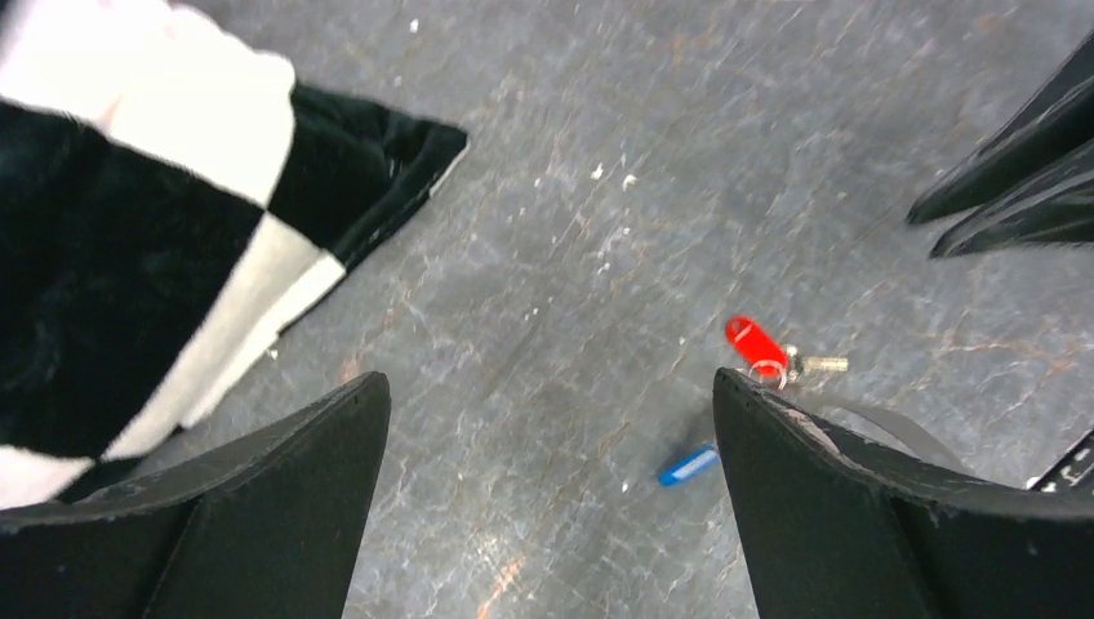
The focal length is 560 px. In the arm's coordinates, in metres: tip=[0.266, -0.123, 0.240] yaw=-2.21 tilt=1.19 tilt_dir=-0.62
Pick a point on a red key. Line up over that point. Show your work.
Red key: pixel (761, 351)
Going straight down, the gripper lands at: (564, 444)
Gap right in the image ≈ 0.136 m
Gap up in the image ≈ 0.061 m
Image right, in the arm's axes = (cos(yaw), sin(yaw)) = (cos(-2.21), sin(-2.21)) = (-0.597, -0.803)
Image up, in the arm's axes = (-sin(yaw), cos(yaw)) = (0.803, -0.597)
Move = gap right · image right + gap up · image up = 0.136 · (-0.597, -0.803) + 0.061 · (0.803, -0.597) = (-0.032, -0.146) m
Goal = tip + move = (0.266, -0.123) + (-0.032, -0.146) = (0.234, -0.269) m
Distance to move = √((-0.032)² + (-0.146)²) = 0.149 m
Lined up to begin with (within 0.02 m)? 0.149 ≥ 0.02, so no
